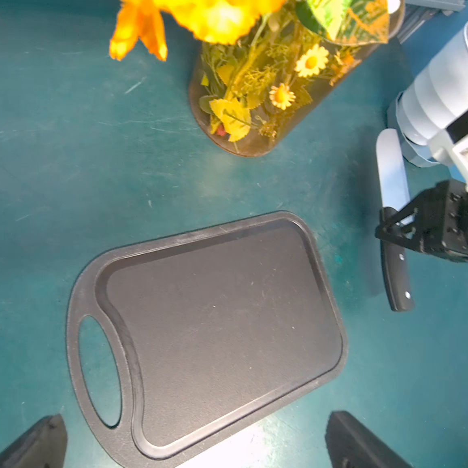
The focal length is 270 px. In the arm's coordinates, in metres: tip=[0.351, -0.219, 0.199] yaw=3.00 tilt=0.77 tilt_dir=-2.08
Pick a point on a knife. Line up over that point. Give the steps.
Knife: pixel (395, 193)
Spot straight below the gripper: (137, 354)
Offset right in the picture ~ 0.341 m
Offset up in the picture ~ 0.193 m
Picture right, in the arm's axes = (cos(yaw), sin(yaw)) = (cos(3.00), sin(3.00)) = (-0.990, 0.141)
Picture up, in the arm's axes = (-sin(yaw), cos(yaw)) = (-0.141, -0.990)
Move = offset right * picture right + offset up * picture up = 0.341 * (-0.990, 0.141) + 0.193 * (-0.141, -0.990) = (-0.365, -0.143) m
New position = tip + move = (0.351, -0.219) + (-0.365, -0.143) = (-0.014, -0.362) m
Distance to move = sqrt((-0.365)**2 + (-0.143)**2) = 0.392 m
Already lined up (within 0.02 m)? 0.392 >= 0.02, so no
